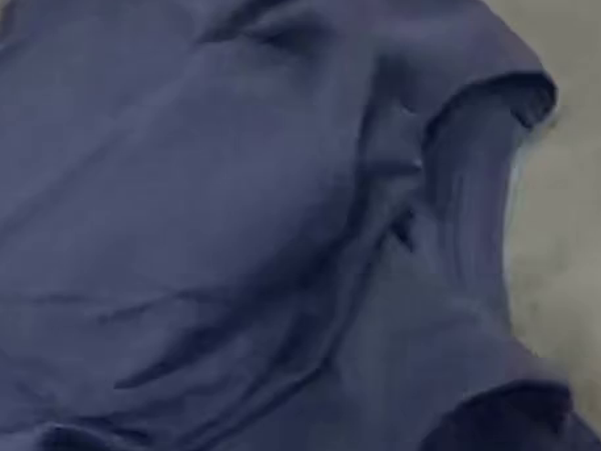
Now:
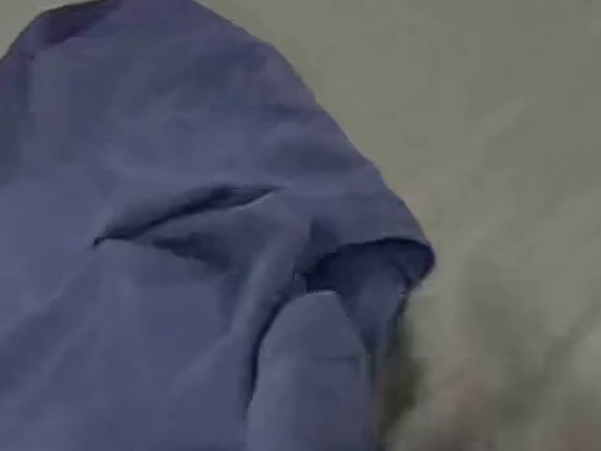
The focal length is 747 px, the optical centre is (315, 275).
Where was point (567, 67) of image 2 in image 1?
out of view
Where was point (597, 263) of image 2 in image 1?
out of view
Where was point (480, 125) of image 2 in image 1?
out of view
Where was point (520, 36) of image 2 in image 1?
out of view
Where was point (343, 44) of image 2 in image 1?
out of view
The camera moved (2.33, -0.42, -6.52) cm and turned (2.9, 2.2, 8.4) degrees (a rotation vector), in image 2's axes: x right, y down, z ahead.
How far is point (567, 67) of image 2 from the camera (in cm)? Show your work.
Same point in image 1: out of view, so can't triangulate
Depth ≈ 29.1 cm
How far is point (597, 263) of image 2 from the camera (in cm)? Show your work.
Same point in image 1: out of view, so can't triangulate
Depth ≈ 22.9 cm
